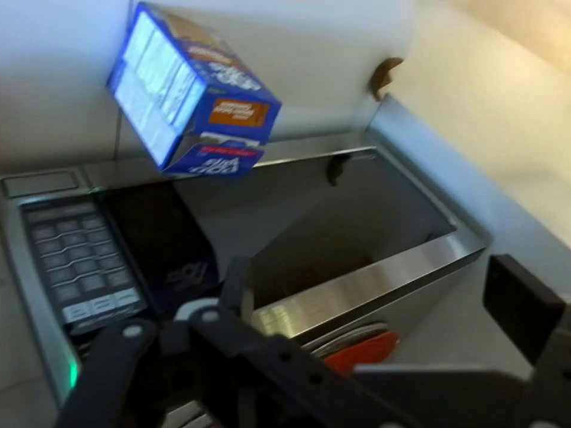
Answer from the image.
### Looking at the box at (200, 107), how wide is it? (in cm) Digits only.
16.9

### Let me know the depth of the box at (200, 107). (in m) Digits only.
0.347

